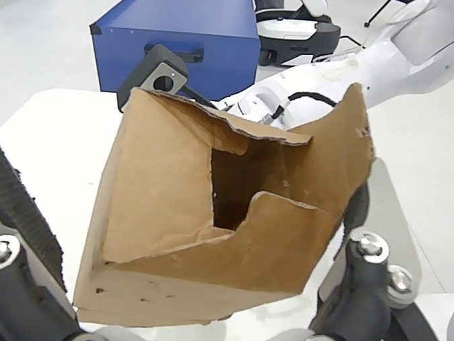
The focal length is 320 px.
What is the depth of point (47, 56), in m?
2.52
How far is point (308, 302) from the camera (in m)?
0.38
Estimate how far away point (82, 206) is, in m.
0.48
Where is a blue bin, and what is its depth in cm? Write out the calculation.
Pixel: (207, 24)
Opposite edges: (91, 34), (259, 44)
Size in pixels = √((259 − 91)² + (44 − 34)²) = 168 px
True size ≈ 40.0 cm
Distance = focal length × true size ÷ size in pixels = 320 × 40.0 ÷ 168 = 76.2 cm
